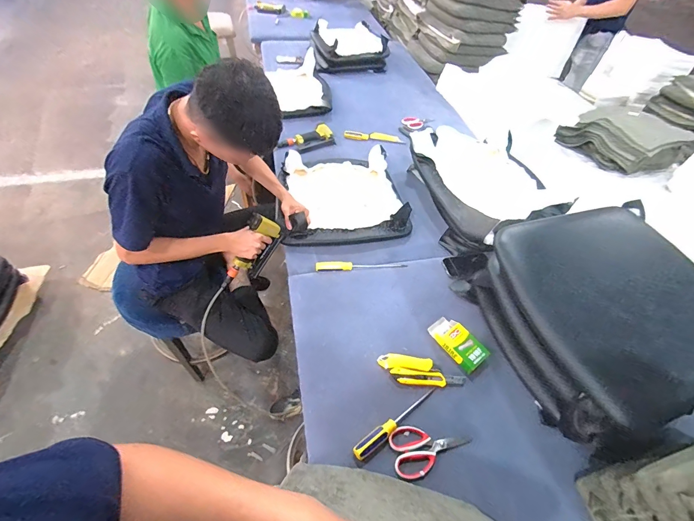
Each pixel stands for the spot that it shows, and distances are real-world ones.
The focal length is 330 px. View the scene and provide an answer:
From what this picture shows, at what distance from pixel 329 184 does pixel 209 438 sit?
4.134 feet

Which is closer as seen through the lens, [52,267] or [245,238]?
[245,238]

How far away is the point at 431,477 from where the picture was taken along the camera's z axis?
2.393 ft

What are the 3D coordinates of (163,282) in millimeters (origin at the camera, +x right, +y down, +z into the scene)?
(-596, 70, 1063)

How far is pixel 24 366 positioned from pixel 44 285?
52.7 cm

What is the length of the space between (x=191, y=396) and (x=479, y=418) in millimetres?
1332

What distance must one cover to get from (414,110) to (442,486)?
1826 millimetres

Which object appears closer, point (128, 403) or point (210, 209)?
point (210, 209)

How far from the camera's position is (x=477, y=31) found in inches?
84.37

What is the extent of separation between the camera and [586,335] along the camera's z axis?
720 millimetres

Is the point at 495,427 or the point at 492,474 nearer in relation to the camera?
the point at 492,474

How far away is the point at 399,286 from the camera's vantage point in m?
1.054

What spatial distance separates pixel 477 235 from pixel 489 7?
185.5 centimetres

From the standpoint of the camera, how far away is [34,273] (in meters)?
1.912

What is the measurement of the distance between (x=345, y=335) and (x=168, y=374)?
3.686 ft

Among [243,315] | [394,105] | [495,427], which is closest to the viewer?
[495,427]

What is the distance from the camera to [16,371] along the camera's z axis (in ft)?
5.315

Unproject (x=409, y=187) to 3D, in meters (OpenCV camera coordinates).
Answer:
(0.273, -0.319, 1.441)

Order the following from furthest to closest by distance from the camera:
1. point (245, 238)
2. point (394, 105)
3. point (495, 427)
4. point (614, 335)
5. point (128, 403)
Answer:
point (394, 105) → point (128, 403) → point (245, 238) → point (495, 427) → point (614, 335)

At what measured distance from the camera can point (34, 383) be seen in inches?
64.62

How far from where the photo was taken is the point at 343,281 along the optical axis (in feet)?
3.374

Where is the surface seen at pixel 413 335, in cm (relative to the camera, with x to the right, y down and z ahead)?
(19.1, 21.7, 94.8)

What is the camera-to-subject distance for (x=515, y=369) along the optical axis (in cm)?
91.6
